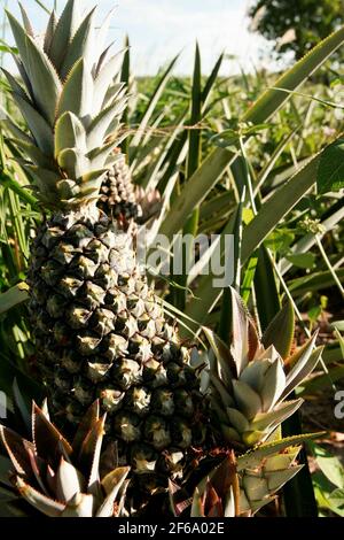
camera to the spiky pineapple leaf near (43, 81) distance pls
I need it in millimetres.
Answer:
Measured from the camera, the spiky pineapple leaf near (43, 81) is 669 millimetres away.
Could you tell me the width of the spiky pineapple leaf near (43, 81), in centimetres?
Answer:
A grasp on the spiky pineapple leaf near (43, 81) requires a jaw opening of about 2.0 centimetres.
